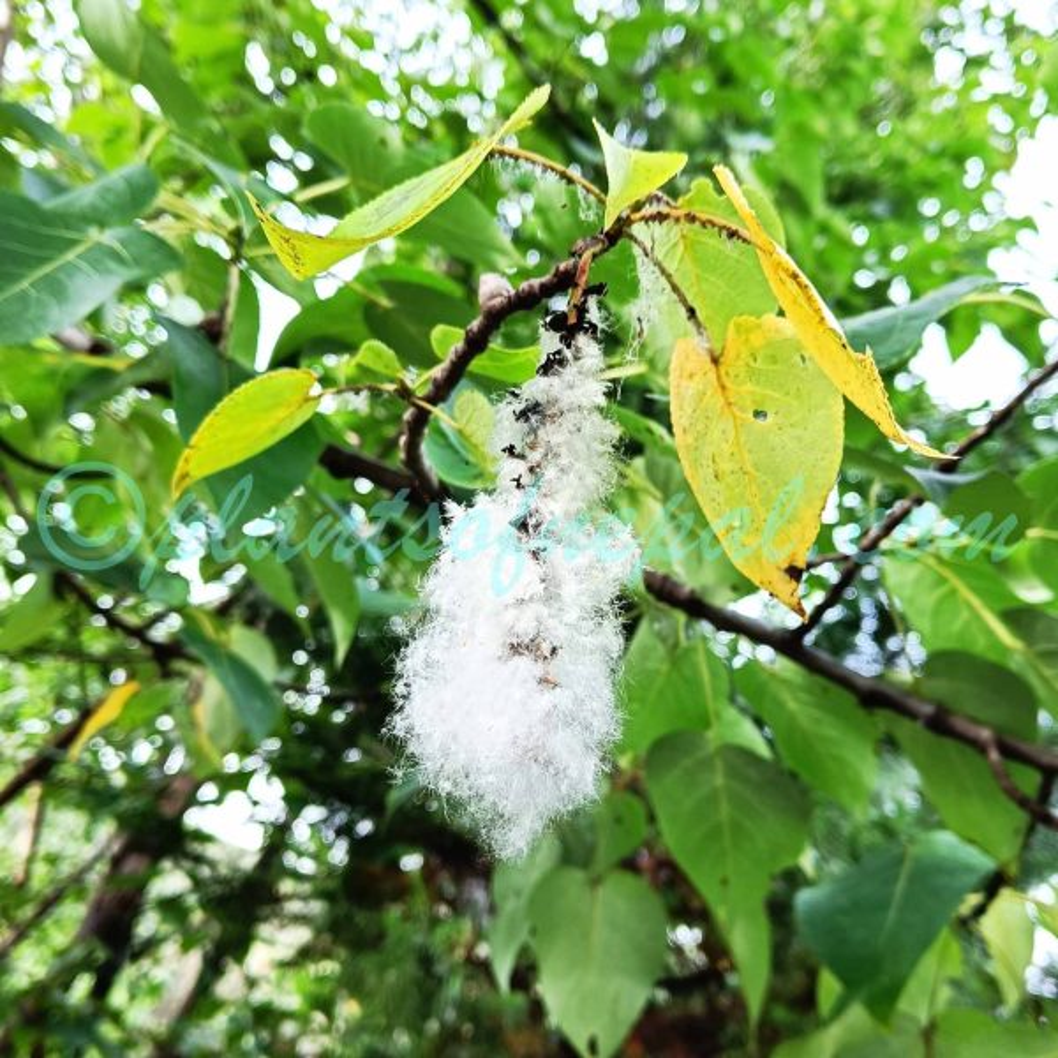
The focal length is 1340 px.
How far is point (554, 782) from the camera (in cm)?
36.1
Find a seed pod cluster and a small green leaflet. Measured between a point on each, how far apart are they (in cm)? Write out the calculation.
Seed pod cluster: at (522, 612), depth ~ 35.9 cm
Small green leaflet: at (388, 205), depth ~ 32.9 cm
Difference across the image ~ 10.7 cm
Depth difference = 35.9 - 32.9 = 3.0 cm
Total distance = sqrt(difference across the image**2 + depth difference**2) = sqrt(10.7**2 + 3.0**2) = 11.1 cm
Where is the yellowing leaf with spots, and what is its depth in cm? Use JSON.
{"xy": [759, 447], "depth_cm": 34.6}
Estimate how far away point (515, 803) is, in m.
0.361
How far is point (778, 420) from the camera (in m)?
0.347
